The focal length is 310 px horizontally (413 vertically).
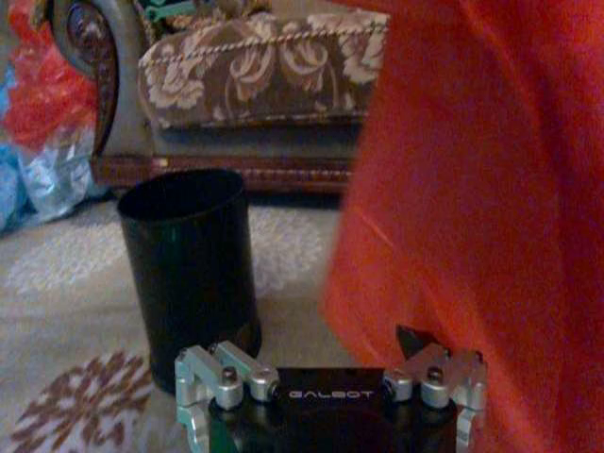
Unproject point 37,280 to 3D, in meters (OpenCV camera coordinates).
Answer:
(-0.750, 0.100, 0.851)

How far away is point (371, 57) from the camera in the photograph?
82.1 cm

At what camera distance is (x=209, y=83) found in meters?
0.911

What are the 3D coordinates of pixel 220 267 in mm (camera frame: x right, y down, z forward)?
(-143, 44, 518)

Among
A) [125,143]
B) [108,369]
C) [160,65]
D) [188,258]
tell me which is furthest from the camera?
[125,143]

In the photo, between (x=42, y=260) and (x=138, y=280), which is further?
(x=42, y=260)

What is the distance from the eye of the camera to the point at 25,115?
1098mm

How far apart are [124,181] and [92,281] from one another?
398mm

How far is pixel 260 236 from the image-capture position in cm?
100.6

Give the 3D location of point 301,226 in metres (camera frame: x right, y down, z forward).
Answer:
(-0.012, -0.016, 1.048)

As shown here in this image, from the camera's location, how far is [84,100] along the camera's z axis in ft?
3.789

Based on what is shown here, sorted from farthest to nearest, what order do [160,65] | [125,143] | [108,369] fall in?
[125,143] > [160,65] > [108,369]

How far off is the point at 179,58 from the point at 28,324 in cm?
64.8

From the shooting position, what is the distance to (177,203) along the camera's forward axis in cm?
64.2

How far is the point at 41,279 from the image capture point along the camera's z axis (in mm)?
851

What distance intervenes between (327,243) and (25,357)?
75.2 cm

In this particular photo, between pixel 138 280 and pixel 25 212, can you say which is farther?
pixel 25 212

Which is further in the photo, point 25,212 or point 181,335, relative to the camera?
point 25,212

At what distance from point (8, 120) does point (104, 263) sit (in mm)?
628

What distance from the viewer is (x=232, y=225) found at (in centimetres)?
51.8

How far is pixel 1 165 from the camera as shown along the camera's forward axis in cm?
107.8

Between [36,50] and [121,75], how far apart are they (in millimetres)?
559

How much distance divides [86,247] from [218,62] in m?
0.615
